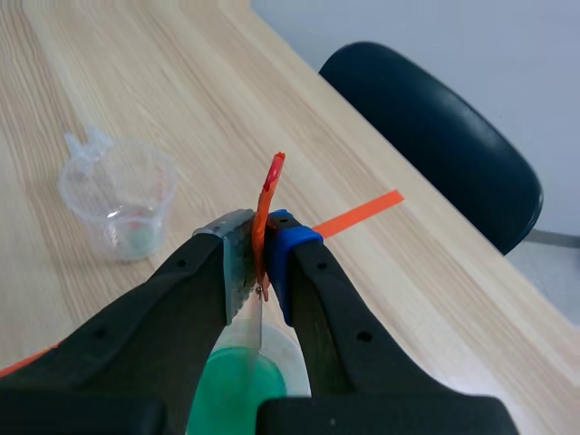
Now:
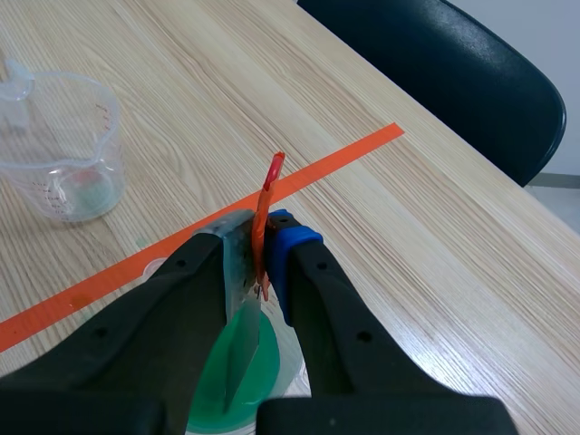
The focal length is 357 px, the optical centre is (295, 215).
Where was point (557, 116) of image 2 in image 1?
[536, 196]
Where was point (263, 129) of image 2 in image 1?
[283, 188]
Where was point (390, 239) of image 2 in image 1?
[385, 294]
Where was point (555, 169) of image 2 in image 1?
[548, 226]
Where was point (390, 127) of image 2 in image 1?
[392, 193]
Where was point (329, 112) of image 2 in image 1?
[341, 176]
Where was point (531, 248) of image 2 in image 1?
[507, 311]
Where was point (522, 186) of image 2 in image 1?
[504, 254]
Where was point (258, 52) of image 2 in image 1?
[283, 117]
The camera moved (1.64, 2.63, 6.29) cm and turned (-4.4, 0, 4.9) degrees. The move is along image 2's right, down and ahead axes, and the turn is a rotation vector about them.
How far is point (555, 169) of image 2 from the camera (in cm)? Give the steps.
In image 1: (548, 226)
Lens distortion: small
With the camera's turn undone = (548, 226) rotated by (4.4, 0, -4.9) degrees = (548, 177)
Parallax in y = 177 - 169 = 8 px, too small to triangulate
Estimated depth: about 139.9 cm
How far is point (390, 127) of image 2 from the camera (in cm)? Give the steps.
In image 1: (392, 193)
Lens distortion: small
With the camera's turn undone = (392, 193) rotated by (4.4, 0, -4.9) degrees = (389, 157)
Parallax in y = 157 - 127 = 30 px
Pixels from centre = 157 - 215 = -58 px
Depth = (focal length * move down - pixels from centre * move ahead) / parallax = (357 * 2.63 - (-58) * 6.29) / 30 = (938.91 - (-364.82)) / 30 = 1303.73 / 30 = 43.5 cm
